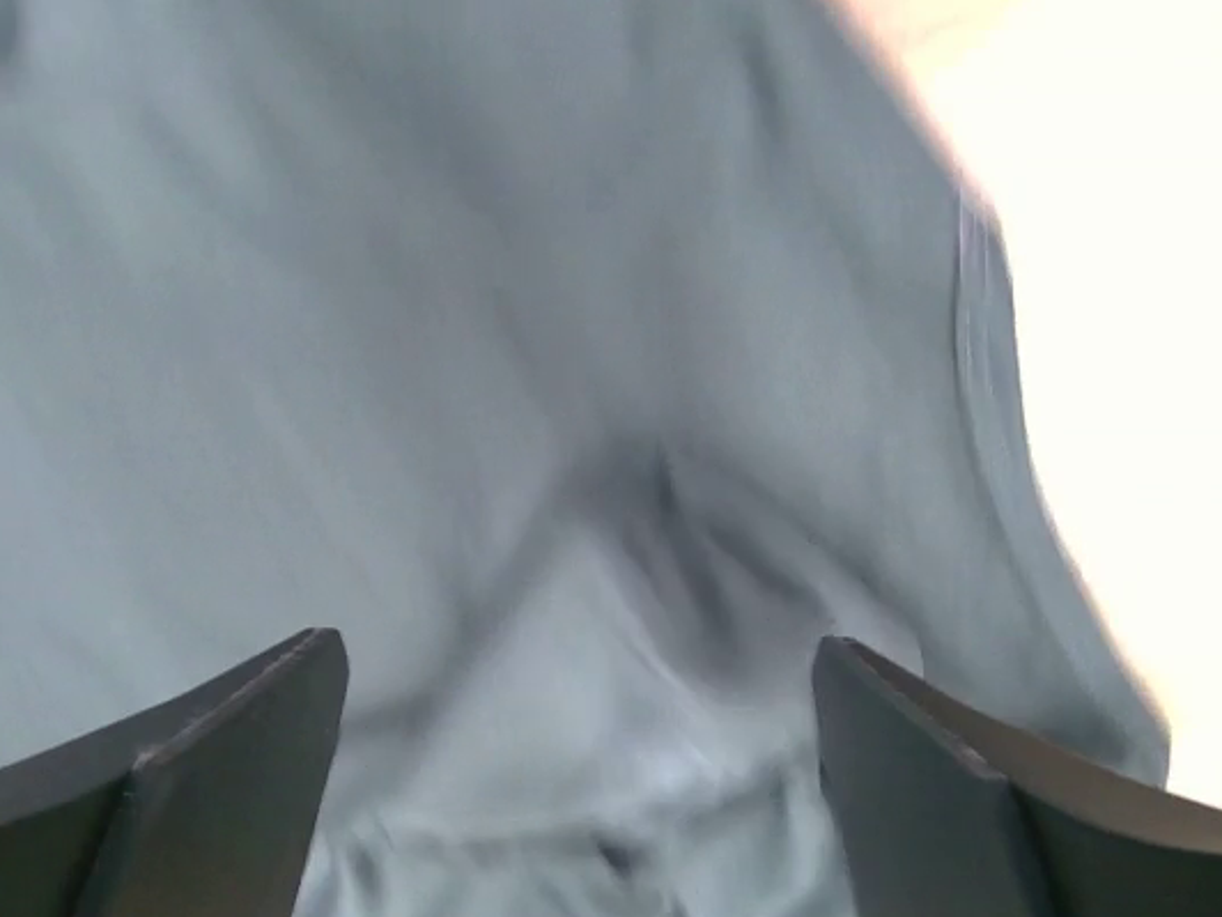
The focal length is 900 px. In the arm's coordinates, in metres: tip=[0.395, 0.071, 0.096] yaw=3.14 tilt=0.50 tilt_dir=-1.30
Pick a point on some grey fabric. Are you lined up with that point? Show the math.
Grey fabric: at (547, 343)
Spot straight below the gripper: (624, 497)
Gap right in the picture: about -0.018 m
Gap up in the picture: about 0.037 m
Picture right, in the arm's axes = (cos(yaw), sin(yaw)) = (cos(3.14), sin(3.14)) = (-1.000, 0.002)
Picture up, in the arm's axes = (-sin(yaw), cos(yaw)) = (-0.002, -1.000)
Move = gap right * picture right + gap up * picture up = -0.018 * (-1.000, 0.002) + 0.037 * (-0.002, -1.000) = (0.018, -0.037) m
Goal = tip + move = (0.395, 0.071) + (0.018, -0.037) = (0.413, 0.034) m
Length of the move = sqrt(0.018^2 + (-0.037)^2) = 0.041 m
Lined up (within 0.02 m)? 0.041 >= 0.02, so no
